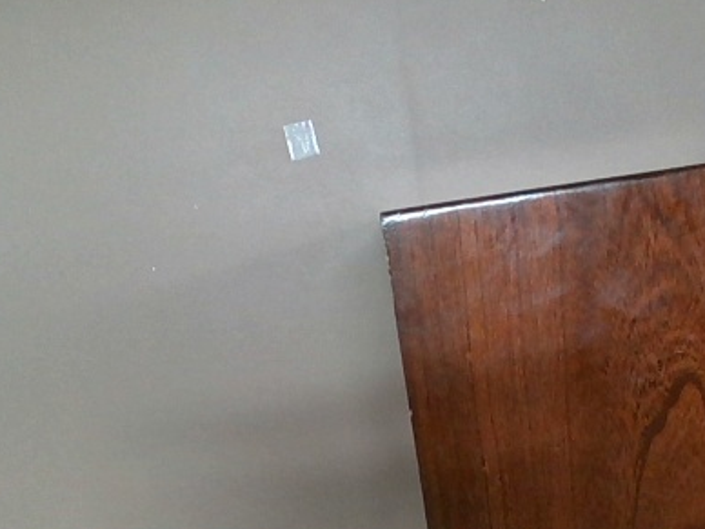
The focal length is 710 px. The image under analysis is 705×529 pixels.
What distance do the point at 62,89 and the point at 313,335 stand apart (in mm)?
293

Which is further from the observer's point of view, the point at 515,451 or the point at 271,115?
the point at 271,115

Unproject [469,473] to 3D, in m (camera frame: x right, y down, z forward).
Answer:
(0.066, 0.118, 0.389)

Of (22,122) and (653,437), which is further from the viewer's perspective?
(22,122)

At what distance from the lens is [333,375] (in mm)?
601

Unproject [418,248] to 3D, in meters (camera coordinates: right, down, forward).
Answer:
(0.036, -0.009, 0.384)

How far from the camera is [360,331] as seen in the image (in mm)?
598

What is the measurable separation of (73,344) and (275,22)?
32.1 centimetres

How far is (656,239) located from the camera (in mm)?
379

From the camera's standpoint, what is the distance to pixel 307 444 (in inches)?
23.77

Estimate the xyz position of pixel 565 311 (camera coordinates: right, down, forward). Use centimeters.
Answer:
(11.8, 2.6, 38.2)

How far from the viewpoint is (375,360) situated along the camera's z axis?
0.60 meters

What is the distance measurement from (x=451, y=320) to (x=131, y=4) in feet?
1.31

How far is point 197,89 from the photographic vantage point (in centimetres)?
59.7

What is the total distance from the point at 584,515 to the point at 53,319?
0.46 m

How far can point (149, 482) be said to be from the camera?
61.2cm

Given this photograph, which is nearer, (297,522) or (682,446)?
(682,446)

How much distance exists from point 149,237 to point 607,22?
1.378 feet

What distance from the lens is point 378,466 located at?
0.60 meters

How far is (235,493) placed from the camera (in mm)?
608

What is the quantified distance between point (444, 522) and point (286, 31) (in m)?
0.41
